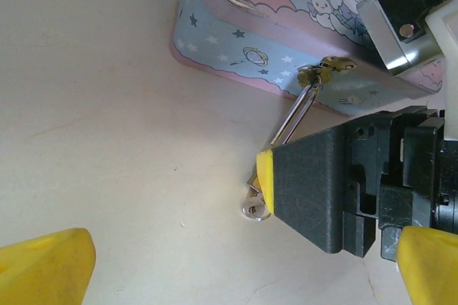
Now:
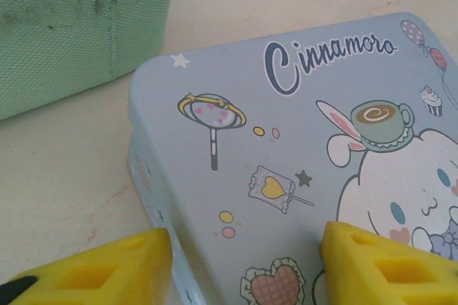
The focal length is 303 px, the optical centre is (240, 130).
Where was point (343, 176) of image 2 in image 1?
out of view
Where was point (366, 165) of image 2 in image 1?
out of view
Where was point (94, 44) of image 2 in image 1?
out of view
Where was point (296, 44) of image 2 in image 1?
out of view
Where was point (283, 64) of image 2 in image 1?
out of view
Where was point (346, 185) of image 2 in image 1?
out of view
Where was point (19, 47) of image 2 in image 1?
out of view
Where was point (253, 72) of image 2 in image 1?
out of view
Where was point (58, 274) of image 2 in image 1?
on the gripper
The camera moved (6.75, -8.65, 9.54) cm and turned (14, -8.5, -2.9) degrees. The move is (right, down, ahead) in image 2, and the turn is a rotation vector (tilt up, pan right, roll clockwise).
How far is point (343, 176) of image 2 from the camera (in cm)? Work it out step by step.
Match in image 1: out of view, so can't triangulate
Depth by eye ≈ 11.0 cm
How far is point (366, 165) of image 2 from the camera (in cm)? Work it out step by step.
Match in image 1: out of view, so can't triangulate
Depth by eye ≈ 11.6 cm
